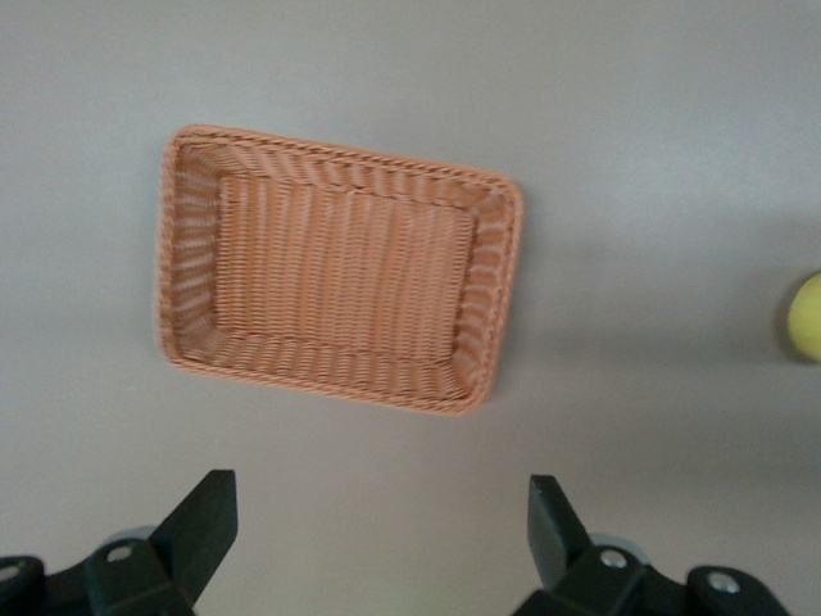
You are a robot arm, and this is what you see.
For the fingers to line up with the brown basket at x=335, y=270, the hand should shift 3.0 inches to the left.
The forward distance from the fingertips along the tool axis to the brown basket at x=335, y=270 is 15.3 inches.
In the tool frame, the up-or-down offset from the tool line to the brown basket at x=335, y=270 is 3.0 inches up.
